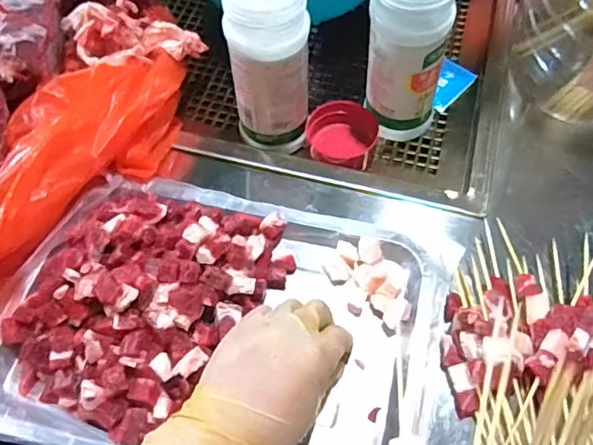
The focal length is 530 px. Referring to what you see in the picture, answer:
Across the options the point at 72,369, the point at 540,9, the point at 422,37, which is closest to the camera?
the point at 72,369

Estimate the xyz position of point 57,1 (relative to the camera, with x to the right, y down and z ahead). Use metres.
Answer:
(-0.219, -0.203, 0.498)

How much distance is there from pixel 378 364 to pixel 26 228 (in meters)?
0.275

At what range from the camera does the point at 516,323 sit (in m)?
0.367

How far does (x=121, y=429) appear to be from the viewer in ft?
1.128

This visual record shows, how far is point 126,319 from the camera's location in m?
0.363

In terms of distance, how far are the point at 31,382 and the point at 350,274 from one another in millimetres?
239

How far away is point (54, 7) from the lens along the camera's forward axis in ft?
1.622

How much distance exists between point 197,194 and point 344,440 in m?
0.221

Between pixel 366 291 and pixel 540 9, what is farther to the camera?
pixel 540 9

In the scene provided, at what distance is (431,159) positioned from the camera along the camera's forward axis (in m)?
0.479

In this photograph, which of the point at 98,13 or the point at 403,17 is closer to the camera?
the point at 403,17

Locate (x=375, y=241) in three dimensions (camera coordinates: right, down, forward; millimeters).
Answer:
(61, 15, 410)

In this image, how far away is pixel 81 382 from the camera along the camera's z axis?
358mm

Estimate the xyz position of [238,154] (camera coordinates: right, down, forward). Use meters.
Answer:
(-0.051, -0.060, 0.474)

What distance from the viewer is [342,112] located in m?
0.485

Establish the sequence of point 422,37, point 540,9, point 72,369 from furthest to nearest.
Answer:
point 540,9 > point 422,37 > point 72,369

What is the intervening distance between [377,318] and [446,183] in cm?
14.8

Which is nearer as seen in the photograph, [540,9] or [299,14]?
[299,14]

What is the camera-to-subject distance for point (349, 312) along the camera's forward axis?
40.2 centimetres

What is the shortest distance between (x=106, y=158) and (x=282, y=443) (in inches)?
10.38

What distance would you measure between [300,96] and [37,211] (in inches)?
8.68

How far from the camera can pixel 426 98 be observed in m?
0.460
